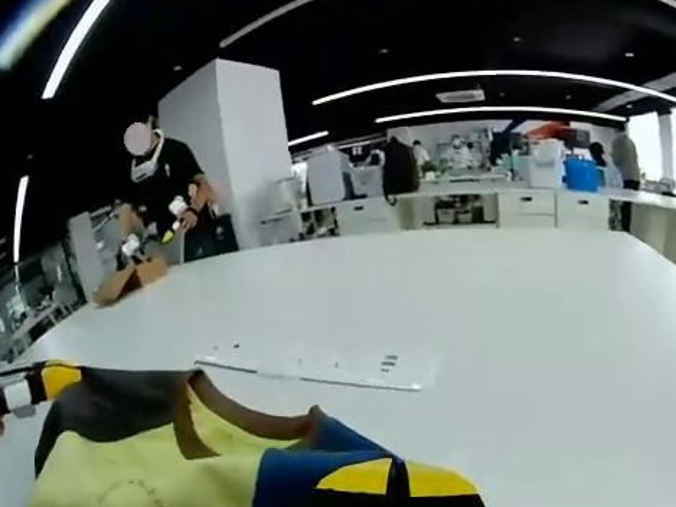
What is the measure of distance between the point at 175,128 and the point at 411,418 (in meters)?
3.377

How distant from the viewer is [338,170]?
225.3cm

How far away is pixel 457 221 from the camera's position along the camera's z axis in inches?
168.11

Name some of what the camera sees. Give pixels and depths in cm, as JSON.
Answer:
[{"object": "template", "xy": [322, 366], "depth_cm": 28.1}, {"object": "person", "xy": [157, 182], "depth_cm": 127.2}]

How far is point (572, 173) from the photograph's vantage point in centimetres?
163.2

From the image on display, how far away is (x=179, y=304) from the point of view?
631 mm

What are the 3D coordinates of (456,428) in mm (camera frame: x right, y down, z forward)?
(77, 116, 168)

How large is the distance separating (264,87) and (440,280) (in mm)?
3251

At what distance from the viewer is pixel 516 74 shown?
362.0 centimetres

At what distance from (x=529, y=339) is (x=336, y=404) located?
19.3 cm

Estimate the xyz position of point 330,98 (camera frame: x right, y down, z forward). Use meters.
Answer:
(-0.226, -2.667, 4.759)

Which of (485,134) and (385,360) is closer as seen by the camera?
(385,360)

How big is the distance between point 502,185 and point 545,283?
2036 mm

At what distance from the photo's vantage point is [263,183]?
289.9cm

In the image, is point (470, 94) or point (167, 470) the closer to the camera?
point (167, 470)

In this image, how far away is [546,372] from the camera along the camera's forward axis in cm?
19.2

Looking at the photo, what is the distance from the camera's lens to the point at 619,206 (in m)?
2.236

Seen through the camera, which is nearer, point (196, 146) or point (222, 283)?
point (222, 283)
